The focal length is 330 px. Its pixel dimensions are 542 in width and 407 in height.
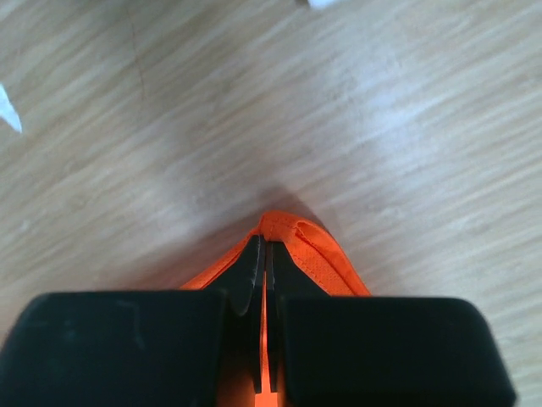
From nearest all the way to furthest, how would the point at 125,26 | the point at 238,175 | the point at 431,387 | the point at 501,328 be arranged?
the point at 431,387
the point at 125,26
the point at 238,175
the point at 501,328

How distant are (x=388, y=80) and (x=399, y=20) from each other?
0.021m

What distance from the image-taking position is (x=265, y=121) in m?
0.138

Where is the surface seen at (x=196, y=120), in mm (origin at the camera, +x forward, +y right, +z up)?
(137, -32, 34)

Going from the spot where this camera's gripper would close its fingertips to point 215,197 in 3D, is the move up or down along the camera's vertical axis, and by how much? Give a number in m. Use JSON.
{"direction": "up", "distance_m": 0.021}

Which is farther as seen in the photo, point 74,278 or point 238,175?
point 74,278

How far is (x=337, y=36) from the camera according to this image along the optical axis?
123mm

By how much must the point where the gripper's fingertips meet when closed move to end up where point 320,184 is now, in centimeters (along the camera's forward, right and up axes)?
(0.2, 2.5, 2.6)

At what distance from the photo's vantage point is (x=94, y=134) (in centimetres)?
13.9

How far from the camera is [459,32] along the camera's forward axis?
12.3 cm

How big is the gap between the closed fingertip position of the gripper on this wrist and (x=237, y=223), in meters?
0.019

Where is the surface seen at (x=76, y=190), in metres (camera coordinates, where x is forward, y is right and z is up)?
(0.151, -0.090, 0.006)

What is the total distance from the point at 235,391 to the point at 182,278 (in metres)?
0.122

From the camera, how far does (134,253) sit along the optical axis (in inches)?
6.59

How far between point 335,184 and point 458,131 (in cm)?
5.6

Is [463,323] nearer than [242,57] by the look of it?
Yes

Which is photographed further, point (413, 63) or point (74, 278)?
point (74, 278)

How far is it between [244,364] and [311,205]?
10.2 cm

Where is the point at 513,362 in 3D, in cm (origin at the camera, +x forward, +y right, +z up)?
(21.1, 15.5, -10.2)

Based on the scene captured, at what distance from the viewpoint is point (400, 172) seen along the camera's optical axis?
0.149 meters

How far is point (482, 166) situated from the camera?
148 mm

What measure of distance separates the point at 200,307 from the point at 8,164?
157 mm

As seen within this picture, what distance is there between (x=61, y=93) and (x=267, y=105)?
0.082m

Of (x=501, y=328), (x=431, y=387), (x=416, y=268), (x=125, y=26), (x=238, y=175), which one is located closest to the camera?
(x=431, y=387)

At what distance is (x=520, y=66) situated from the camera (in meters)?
0.129

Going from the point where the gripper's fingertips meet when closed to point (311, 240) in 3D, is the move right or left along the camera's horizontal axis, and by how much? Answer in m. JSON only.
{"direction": "right", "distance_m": 0.021}

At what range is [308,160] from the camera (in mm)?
146
